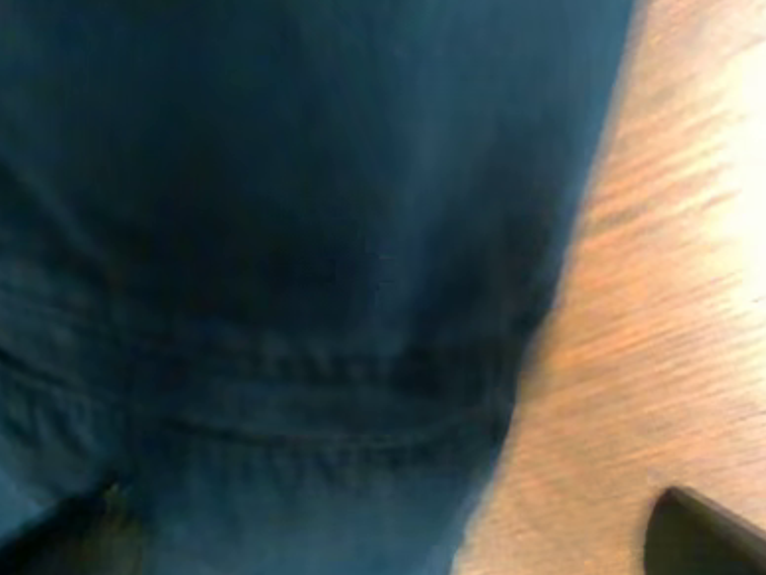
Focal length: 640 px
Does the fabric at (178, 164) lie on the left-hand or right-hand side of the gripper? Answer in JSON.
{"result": "left"}
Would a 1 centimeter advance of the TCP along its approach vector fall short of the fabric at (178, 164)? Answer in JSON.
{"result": true}
